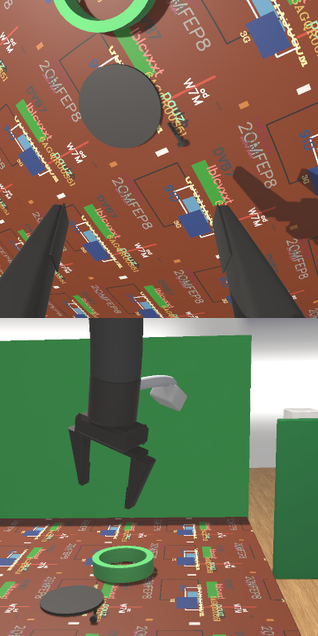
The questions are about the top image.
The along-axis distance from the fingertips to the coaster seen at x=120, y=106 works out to 167 millimeters.
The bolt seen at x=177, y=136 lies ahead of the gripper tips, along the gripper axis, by 145 millimeters.
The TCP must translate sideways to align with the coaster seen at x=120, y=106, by 21 millimeters left.
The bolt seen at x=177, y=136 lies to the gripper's right.
